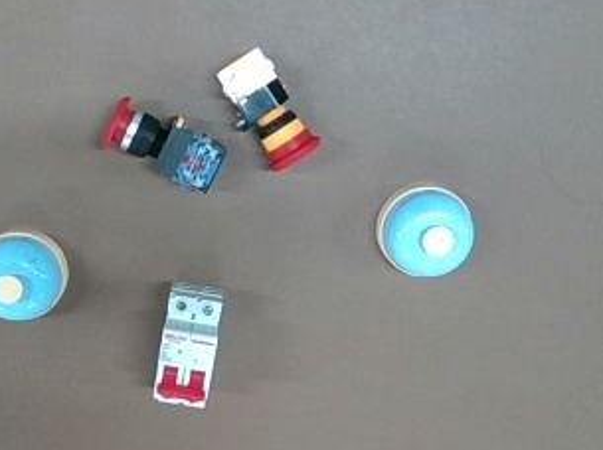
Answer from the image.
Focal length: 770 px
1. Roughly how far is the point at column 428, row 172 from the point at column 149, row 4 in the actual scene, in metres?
Somewhere around 0.221 metres.
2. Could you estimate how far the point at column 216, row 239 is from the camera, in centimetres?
Looks like 53.6 centimetres.
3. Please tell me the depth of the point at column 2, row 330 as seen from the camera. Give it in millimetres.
Maybe 534 millimetres.
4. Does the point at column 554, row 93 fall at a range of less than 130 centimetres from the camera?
Yes.
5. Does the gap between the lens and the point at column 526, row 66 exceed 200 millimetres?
Yes.
